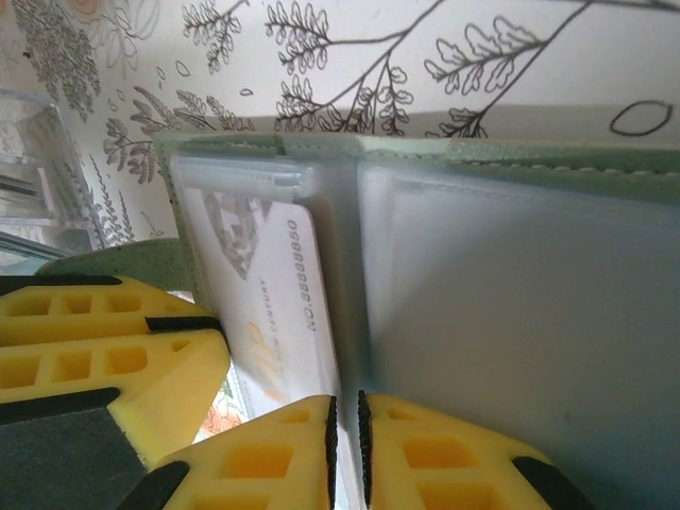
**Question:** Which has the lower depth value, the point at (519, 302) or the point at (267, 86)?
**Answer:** The point at (519, 302)

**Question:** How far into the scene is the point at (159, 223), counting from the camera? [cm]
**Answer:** 16.5 centimeters

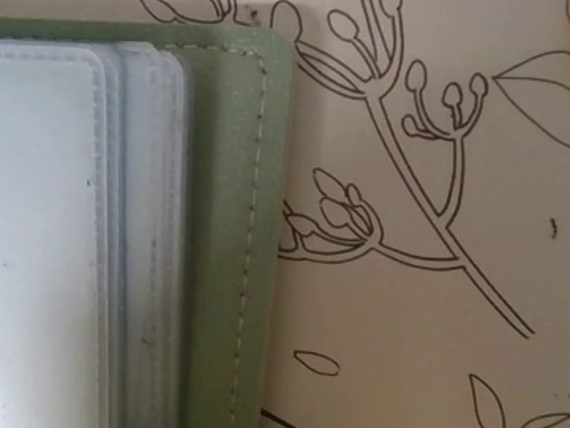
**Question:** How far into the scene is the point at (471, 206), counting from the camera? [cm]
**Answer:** 8.6 centimeters

